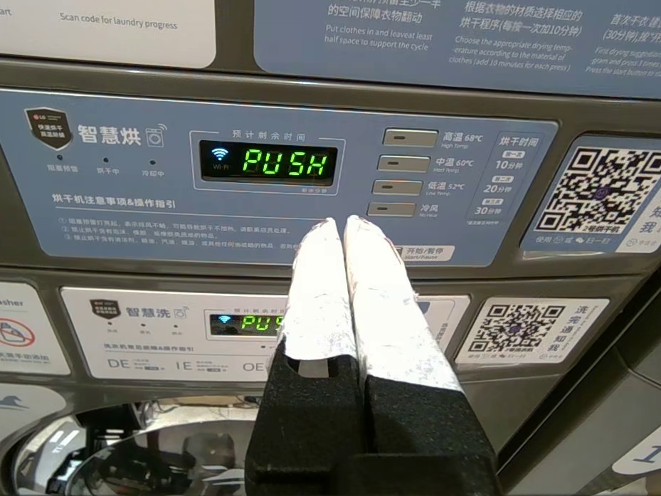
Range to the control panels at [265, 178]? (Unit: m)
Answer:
~0.244 m
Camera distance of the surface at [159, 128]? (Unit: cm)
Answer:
~21.7 cm
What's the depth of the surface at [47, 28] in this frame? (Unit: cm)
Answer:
~18.2 cm
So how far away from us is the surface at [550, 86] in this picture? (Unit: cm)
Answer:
~23.2 cm
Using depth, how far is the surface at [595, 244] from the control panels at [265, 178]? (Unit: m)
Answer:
~0.229 m
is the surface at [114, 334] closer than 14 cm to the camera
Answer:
No
